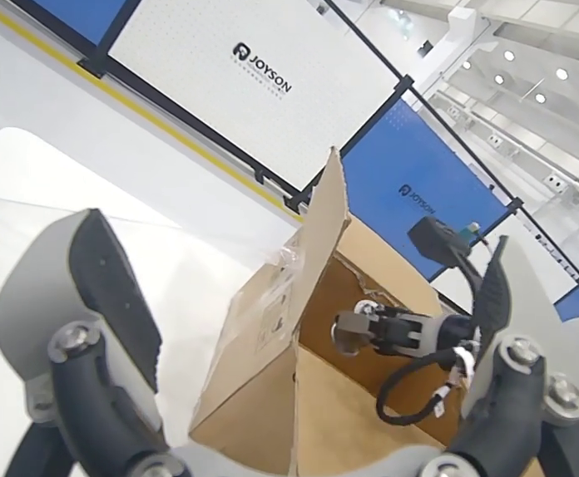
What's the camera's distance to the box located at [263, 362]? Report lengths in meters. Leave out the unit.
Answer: 0.35
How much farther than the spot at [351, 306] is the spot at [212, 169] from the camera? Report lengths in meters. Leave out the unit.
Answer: 1.81
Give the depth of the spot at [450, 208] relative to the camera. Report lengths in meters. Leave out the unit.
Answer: 3.02
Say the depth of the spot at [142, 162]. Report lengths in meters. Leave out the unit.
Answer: 1.92
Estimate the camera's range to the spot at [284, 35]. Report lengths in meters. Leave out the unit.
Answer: 2.22
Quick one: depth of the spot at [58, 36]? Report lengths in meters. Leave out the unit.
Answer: 2.13
